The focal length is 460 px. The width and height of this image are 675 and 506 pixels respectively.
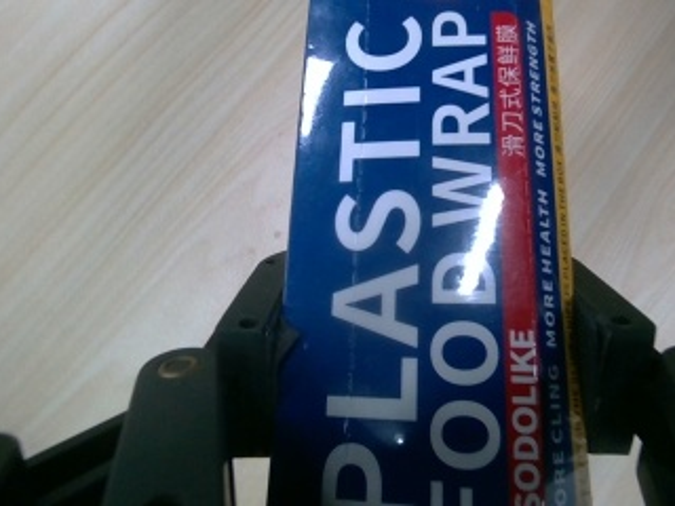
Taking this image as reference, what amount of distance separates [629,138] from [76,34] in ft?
0.966

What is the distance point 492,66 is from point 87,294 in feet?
0.696

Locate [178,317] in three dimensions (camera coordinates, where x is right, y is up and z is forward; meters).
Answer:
(-0.076, -0.031, 0.226)

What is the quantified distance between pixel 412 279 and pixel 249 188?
6.59 inches

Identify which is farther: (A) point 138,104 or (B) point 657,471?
(A) point 138,104

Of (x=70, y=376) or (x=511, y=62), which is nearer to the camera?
(x=511, y=62)

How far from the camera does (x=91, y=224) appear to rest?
0.756ft

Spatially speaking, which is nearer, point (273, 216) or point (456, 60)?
point (456, 60)

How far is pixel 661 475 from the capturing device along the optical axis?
61mm

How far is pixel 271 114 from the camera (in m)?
0.237

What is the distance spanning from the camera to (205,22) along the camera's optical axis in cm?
24.1

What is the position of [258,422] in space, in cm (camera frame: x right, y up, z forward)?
(-1.3, -2.8, 7.7)

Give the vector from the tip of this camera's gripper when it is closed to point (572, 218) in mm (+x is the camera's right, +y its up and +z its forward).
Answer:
(107, 26, 121)

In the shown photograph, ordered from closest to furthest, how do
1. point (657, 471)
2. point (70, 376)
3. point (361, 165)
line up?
point (657, 471) < point (361, 165) < point (70, 376)

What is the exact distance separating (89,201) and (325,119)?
0.184 m

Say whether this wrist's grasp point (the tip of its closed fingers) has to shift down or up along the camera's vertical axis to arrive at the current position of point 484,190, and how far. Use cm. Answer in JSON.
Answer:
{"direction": "up", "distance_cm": 1.9}

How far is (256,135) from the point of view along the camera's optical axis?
0.236 meters

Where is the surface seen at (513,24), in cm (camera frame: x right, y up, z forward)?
(3.5, 4.6, 8.8)

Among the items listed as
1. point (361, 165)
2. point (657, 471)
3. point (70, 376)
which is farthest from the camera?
point (70, 376)

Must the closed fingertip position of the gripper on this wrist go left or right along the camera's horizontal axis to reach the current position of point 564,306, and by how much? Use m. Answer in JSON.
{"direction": "right", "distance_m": 0.021}

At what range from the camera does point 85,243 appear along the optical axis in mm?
230

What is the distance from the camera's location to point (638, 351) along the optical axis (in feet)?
0.221

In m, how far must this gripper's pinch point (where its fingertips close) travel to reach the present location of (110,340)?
0.172

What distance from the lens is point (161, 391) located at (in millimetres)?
66

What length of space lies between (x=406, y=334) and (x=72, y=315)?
0.666 ft

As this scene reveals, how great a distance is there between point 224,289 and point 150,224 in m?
0.048

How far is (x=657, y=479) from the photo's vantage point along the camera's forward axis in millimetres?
63
